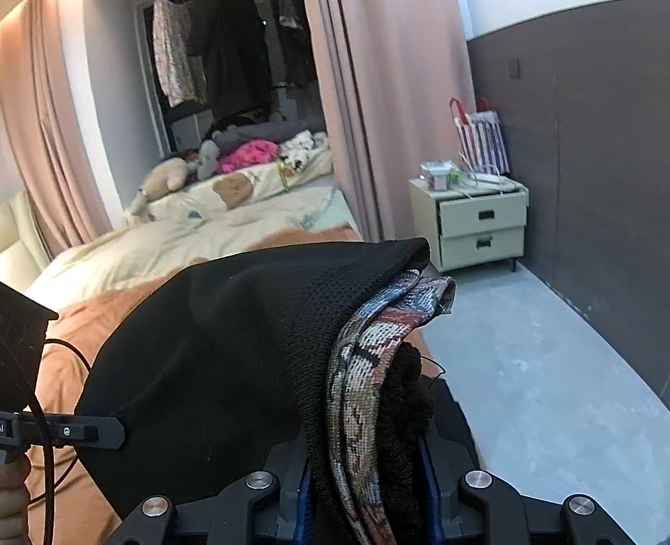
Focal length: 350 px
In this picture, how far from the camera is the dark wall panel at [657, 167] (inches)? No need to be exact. 22 inches
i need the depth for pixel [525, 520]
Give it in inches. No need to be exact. 2 inches
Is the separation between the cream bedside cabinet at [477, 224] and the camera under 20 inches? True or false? false
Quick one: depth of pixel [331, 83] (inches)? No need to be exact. 47 inches
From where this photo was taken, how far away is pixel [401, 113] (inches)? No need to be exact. 50 inches
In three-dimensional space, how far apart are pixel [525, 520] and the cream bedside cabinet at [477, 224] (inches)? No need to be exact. 51 inches
